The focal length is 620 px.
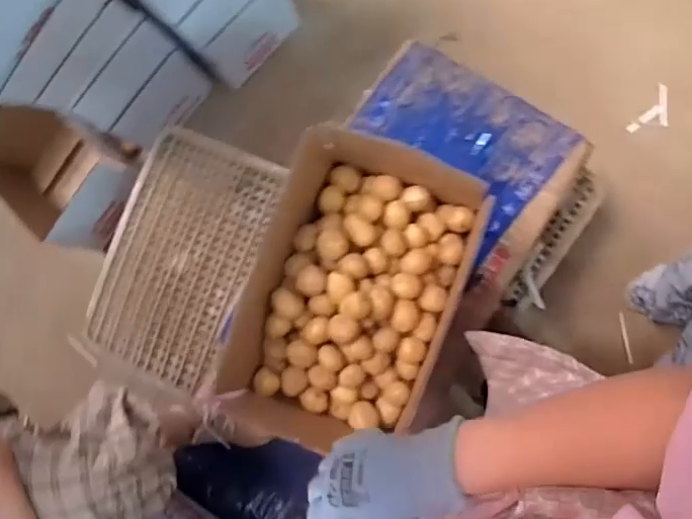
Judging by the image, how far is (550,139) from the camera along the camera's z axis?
104.7 centimetres

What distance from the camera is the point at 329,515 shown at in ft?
1.629

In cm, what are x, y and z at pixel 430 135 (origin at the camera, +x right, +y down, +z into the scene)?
(14.6, -22.2, 108.4)

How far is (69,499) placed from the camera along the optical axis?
0.651 m

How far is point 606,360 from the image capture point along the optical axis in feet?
4.530

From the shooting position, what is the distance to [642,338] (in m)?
1.314

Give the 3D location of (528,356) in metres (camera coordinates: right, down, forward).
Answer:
(0.226, 0.119, 0.742)

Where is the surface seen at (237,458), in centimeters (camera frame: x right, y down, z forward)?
(-20.3, 35.1, 107.1)

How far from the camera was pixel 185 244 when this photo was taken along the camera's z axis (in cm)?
125.2

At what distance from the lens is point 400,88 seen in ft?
3.573

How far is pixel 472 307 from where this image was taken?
3.317ft

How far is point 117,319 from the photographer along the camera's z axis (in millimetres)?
1268
